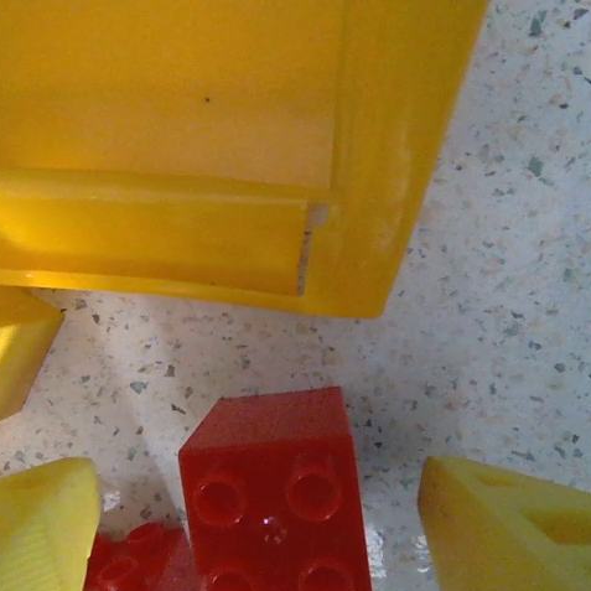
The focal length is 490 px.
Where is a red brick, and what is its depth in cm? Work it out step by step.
Pixel: (274, 477)
Opposite edges: (186, 508), (358, 489)
Size in the image = √((358 − 186)² + (508 − 489)²) = 173 px
Actual size ≈ 3.1 cm
Depth = focal length × actual size ÷ size in the image = 490 × 3.1 ÷ 173 = 8.8 cm
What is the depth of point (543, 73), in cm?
11.0
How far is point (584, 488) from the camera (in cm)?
11.5
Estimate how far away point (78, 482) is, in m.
0.083
